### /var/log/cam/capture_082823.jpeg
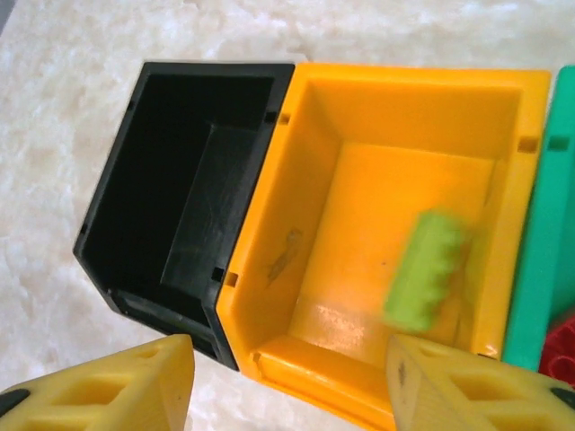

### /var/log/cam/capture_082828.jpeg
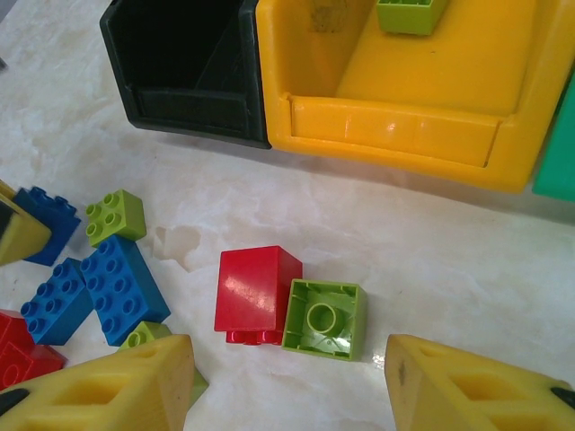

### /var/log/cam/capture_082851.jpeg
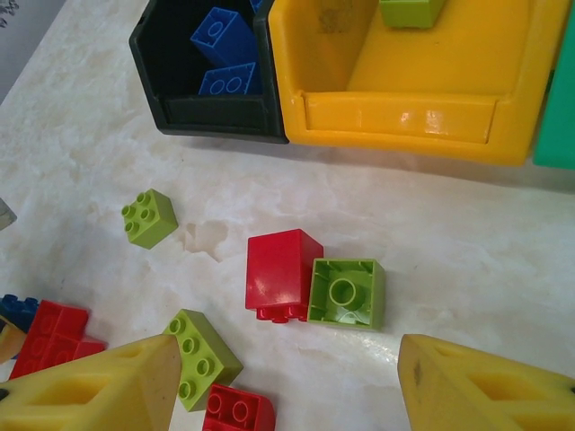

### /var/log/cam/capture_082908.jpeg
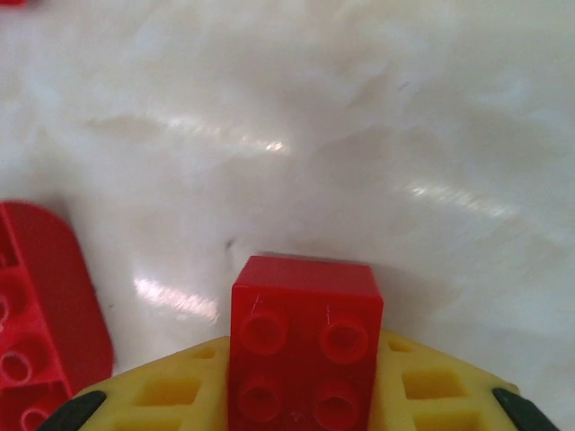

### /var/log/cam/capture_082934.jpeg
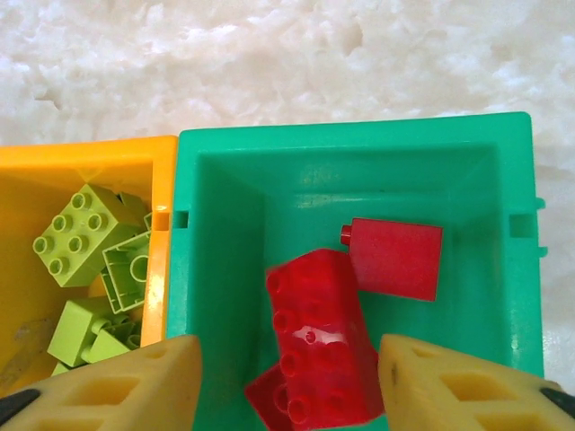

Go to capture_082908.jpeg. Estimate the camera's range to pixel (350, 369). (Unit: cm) 7.3
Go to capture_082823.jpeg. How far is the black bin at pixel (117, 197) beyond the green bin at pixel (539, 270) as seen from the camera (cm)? 11.3
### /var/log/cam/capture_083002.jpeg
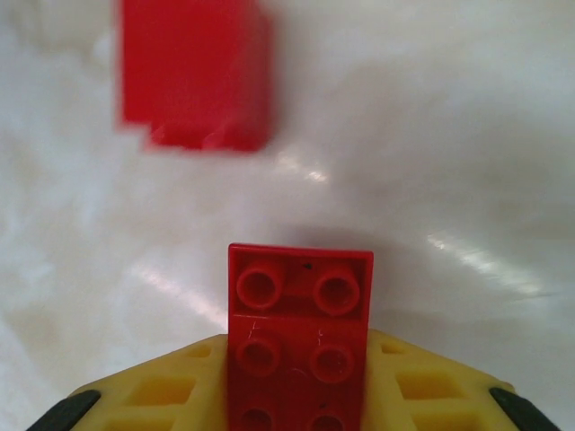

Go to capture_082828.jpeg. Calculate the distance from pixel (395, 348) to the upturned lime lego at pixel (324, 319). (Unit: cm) 7.5
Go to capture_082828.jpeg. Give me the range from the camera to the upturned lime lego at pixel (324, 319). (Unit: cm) 15.9
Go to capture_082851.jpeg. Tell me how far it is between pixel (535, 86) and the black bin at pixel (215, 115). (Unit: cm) 17.6
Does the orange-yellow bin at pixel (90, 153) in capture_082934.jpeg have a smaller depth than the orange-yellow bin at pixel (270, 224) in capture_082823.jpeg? yes
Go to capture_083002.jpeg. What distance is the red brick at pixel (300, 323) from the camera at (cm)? 7.8
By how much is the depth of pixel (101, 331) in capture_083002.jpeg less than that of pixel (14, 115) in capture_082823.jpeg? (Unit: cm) 31.8
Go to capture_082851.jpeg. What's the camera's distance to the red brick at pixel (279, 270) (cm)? 17.7
